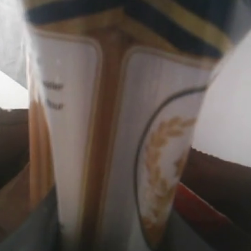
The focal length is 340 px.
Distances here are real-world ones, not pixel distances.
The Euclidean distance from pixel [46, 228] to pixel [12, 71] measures 84cm.
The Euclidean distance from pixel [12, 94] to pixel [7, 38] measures 27cm.
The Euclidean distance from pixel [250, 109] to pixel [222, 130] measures 5cm.
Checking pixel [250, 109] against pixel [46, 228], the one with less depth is pixel [46, 228].
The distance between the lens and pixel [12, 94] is 61cm.
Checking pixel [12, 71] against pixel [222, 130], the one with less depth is pixel [222, 130].
